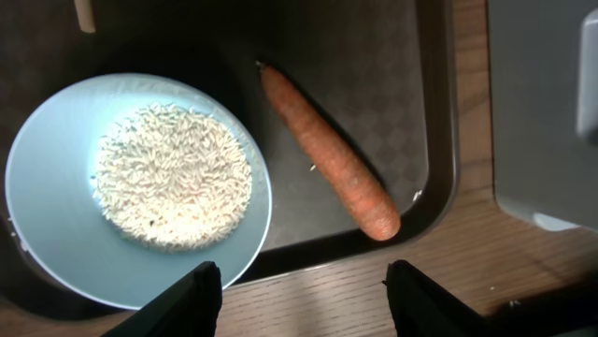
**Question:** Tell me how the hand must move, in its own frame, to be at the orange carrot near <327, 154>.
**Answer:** Seen from the gripper's frame, the fingertips reach the orange carrot near <327, 154> by moving 0.6 inches to the right, 0.1 inches up and 3.5 inches forward.

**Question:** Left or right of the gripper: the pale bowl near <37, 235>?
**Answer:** The pale bowl near <37, 235> is positioned to the gripper's left.

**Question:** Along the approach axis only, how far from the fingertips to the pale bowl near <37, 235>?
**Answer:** Looking down the gripper's axis, the fingertips are behind the pale bowl near <37, 235> by 1.8 inches.

